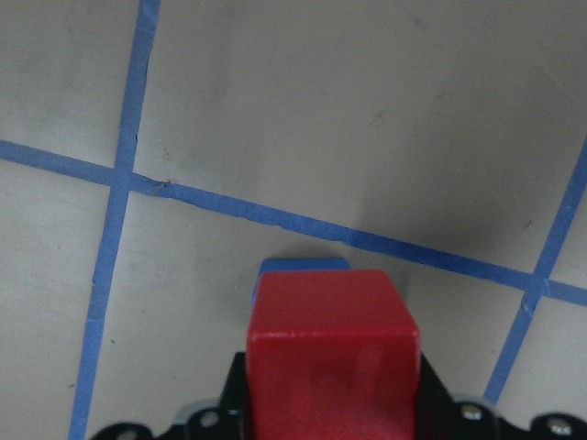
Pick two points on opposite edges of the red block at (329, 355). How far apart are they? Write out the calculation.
Real size ≈ 5.0 cm
Edge pixels: (247, 355), (419, 355)
Size in pixels = 419 − 247 = 172 px
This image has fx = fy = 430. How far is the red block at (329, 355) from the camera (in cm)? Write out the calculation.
Depth = focal length × real size / size in pixels = 430 × 5.0 / 172 = 12.5 cm
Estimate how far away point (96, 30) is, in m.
0.21
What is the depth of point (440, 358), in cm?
25.1
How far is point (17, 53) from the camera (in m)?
0.21
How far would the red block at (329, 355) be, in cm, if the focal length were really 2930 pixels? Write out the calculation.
Depth = focal length × real size / size in pixels = 2930 × 5.0 / 172 = 85.2 cm
